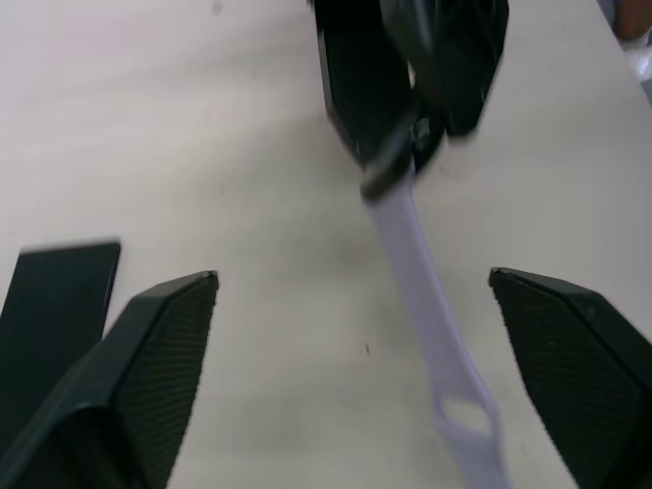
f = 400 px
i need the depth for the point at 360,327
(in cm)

14.4 cm from the camera.

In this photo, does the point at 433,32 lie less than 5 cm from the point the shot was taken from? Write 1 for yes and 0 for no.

0

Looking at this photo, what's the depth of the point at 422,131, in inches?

Estimated at 3.9 in.

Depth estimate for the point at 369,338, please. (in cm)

14.3 cm from the camera.

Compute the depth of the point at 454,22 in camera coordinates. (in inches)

I'd estimate 3.4 in.

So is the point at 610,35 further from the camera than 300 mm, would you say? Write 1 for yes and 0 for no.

0

